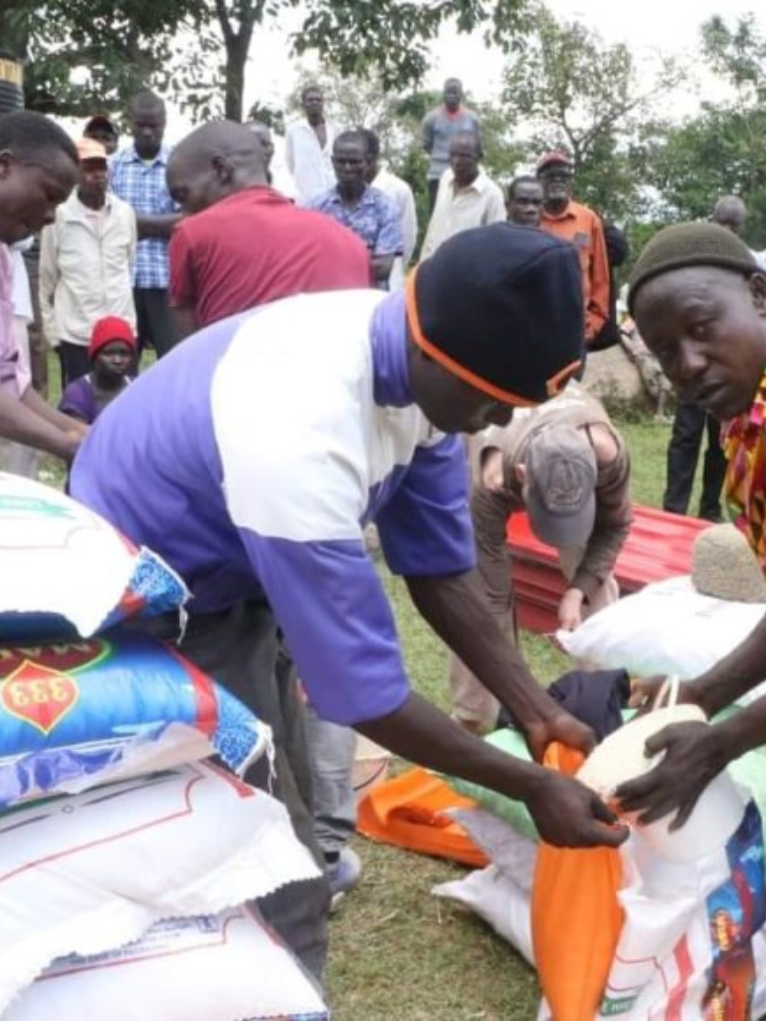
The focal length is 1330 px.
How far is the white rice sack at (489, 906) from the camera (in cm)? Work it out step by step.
Opposite edges: (431, 888), (534, 962)
Physical span ≈ 30.0 cm
Span in the image = √((534 − 431)² + (962 − 888)²) = 127 px
Distance from the camera = focal length × physical span ÷ span in the image = 1330 × 30.0 ÷ 127 = 314.2 cm
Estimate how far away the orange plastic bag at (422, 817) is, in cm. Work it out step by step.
Opposite edges: (357, 821), (487, 859)
Physical span ≈ 37.3 cm
Span in the image = √((487 − 357)² + (859 − 821)²) = 135 px
Distance from the camera = focal length × physical span ÷ span in the image = 1330 × 37.3 ÷ 135 = 367.5 cm
